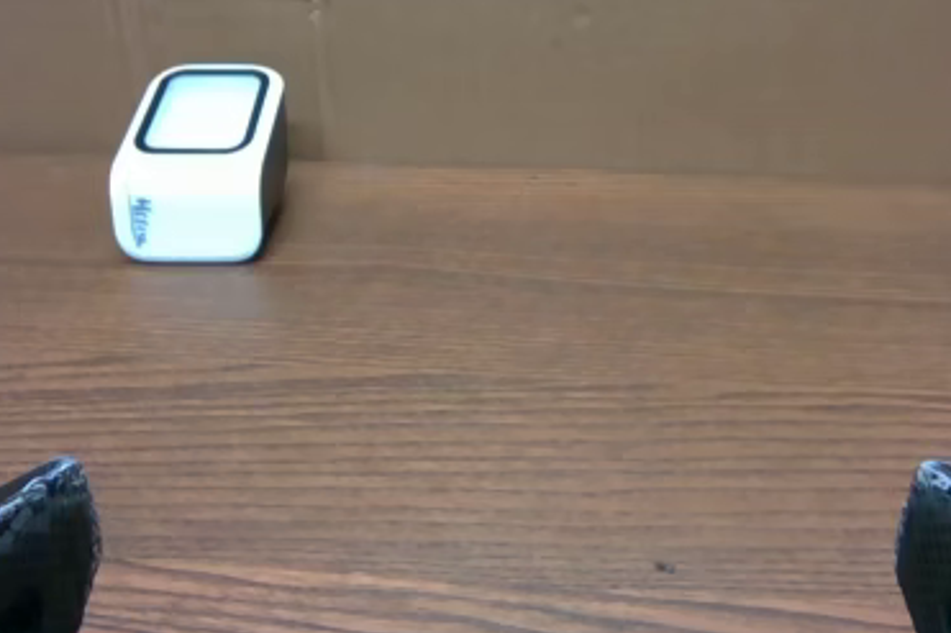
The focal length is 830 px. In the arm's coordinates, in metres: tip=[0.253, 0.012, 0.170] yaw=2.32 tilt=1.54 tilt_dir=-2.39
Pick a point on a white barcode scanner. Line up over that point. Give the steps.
White barcode scanner: at (201, 165)
Going straight down, the gripper lands: below the image
Error right in the image ~ -0.175 m
Error up in the image ~ 0.377 m
Image right, in the arm's axes = (cos(yaw), sin(yaw)) = (cos(2.32), sin(2.32)) = (-0.681, 0.732)
Image up, in the arm's axes = (-sin(yaw), cos(yaw)) = (-0.732, -0.681)
Move = error right * image right + error up * image up = -0.175 * (-0.681, 0.732) + 0.377 * (-0.732, -0.681) = (-0.157, -0.385) m
Target = tip + move = (0.253, 0.012) + (-0.157, -0.385) = (0.096, -0.373) m
Length of the move = sqrt((-0.157)**2 + (-0.385)**2) = 0.416 m
Lined up before moving (within 0.02 m)? 0.416 >= 0.02, so no
